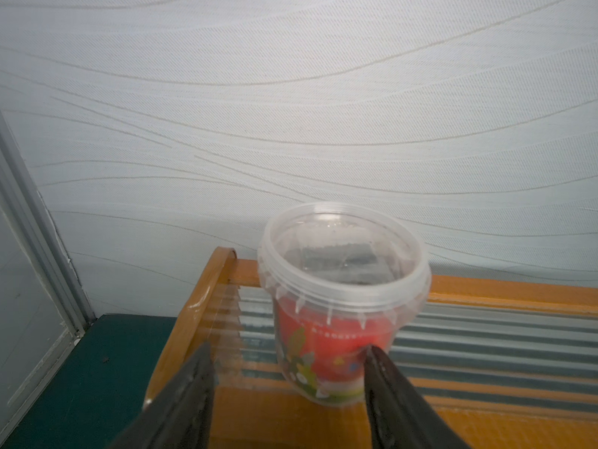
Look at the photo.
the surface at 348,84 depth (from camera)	30.3 cm
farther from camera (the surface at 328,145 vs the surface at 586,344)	The surface at 328,145
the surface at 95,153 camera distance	34.3 cm
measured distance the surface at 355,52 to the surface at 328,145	10.4 cm
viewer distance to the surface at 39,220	38.0 cm
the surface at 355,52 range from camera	28.6 cm
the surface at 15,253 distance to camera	36.7 cm
